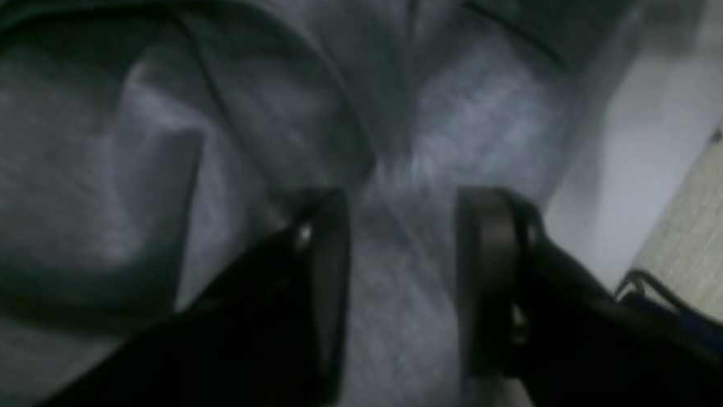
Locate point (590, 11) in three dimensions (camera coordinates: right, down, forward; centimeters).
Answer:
(6.0, -5.0, 11.3)

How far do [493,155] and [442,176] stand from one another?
0.049 ft

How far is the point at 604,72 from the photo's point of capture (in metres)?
0.12

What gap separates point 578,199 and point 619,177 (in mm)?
13

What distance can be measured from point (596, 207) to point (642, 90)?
0.113 feet

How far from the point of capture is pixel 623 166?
0.388 ft

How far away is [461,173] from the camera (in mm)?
117

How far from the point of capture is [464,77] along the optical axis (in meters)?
0.12

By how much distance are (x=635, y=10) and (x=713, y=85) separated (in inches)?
1.24

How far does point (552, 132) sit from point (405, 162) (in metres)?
0.04

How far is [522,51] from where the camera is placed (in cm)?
11.6

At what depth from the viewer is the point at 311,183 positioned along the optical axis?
119 mm

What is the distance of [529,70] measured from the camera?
0.12 metres

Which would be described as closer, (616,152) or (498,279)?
(498,279)

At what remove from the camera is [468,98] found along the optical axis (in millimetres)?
117

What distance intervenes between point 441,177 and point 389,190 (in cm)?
1.4

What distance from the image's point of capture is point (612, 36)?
0.372ft

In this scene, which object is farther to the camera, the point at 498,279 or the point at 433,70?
the point at 433,70

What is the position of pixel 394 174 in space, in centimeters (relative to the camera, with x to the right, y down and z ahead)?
(0.9, -0.7, 11.8)

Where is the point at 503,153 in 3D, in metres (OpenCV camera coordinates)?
(0.038, -0.013, 0.117)
